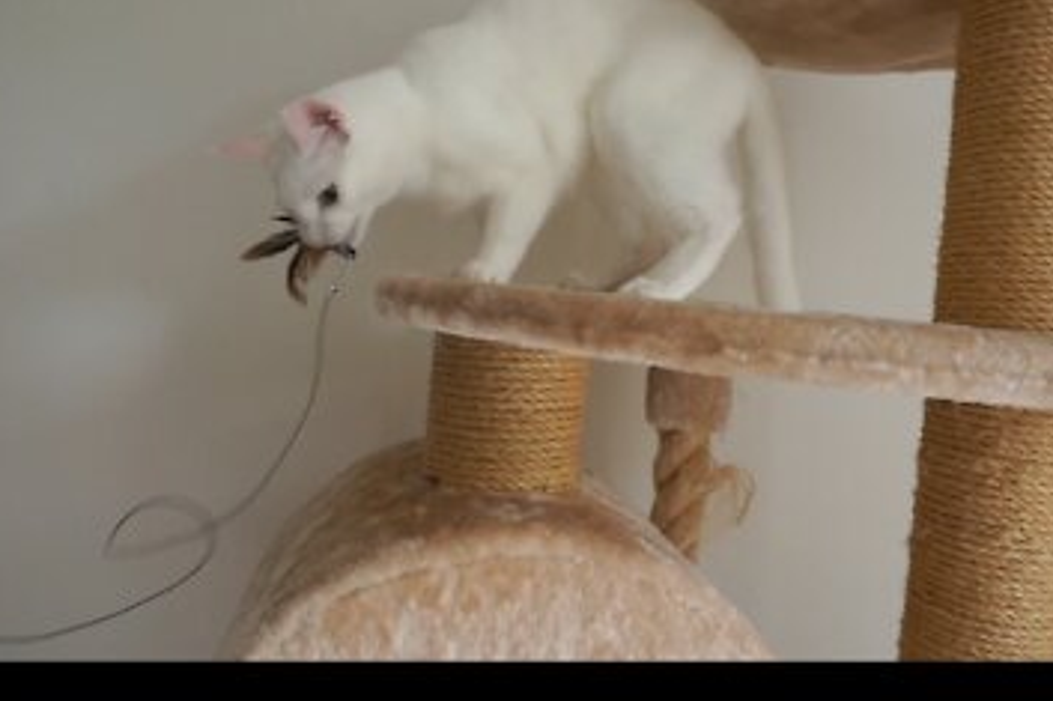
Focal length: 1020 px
3D dist the white cat located at 553,135 to the round beige platform located at 478,580:
11.8 inches
the white cat observed depth:
27.0 inches
